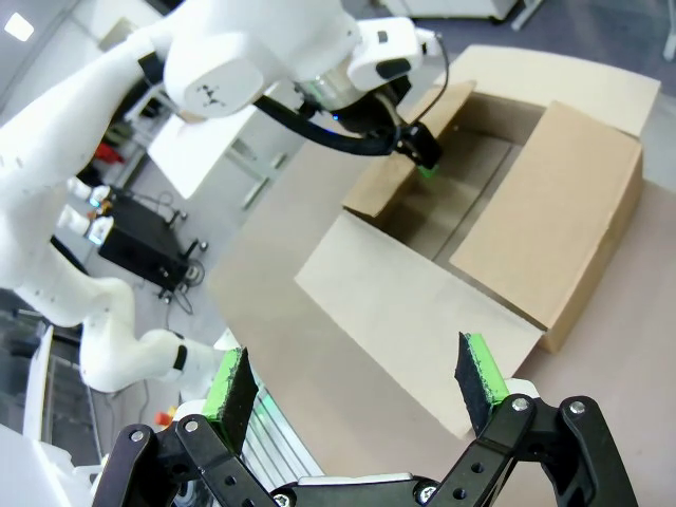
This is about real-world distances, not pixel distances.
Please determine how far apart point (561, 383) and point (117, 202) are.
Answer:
~3054 millimeters
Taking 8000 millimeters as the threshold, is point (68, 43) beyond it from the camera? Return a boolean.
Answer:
False
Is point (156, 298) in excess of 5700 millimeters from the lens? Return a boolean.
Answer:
False
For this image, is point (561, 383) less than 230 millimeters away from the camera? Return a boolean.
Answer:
False
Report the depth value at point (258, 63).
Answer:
~279 millimeters
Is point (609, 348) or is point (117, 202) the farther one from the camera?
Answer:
Point (117, 202)
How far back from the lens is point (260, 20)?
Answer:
~257 millimeters
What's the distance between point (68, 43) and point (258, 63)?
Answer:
~5949 millimeters
